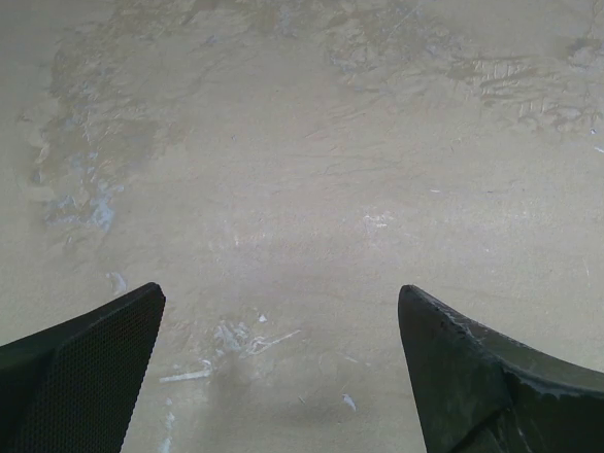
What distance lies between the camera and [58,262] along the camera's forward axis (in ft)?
0.745

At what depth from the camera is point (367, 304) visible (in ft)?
0.695

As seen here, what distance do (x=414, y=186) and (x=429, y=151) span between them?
0.085 feet

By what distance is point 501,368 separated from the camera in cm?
7.7

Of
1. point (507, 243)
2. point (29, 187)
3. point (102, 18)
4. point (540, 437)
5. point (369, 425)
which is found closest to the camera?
point (540, 437)

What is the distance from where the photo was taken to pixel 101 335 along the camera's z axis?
102 millimetres

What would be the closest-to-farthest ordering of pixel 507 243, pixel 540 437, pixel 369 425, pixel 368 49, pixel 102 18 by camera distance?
pixel 540 437 → pixel 369 425 → pixel 507 243 → pixel 368 49 → pixel 102 18

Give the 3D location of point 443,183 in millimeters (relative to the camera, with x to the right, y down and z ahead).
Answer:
(83, -25, 235)

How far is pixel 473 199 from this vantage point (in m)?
0.231

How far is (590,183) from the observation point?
23.1cm

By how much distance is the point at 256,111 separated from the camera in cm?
25.8

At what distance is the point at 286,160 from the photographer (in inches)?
9.64

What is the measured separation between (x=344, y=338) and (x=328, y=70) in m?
0.173

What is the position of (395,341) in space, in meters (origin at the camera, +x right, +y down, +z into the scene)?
(0.048, 0.059, 0.204)

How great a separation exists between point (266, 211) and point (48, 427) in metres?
0.163

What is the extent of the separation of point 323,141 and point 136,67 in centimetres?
14.2

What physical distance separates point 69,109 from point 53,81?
0.096 ft

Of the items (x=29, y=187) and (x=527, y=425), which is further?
(x=29, y=187)

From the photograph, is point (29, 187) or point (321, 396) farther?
point (29, 187)

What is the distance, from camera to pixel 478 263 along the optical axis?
0.217 m

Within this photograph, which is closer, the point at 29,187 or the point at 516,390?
the point at 516,390

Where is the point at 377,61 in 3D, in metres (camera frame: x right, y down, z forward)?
(0.051, -0.111, 0.269)

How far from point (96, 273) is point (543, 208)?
0.841 ft
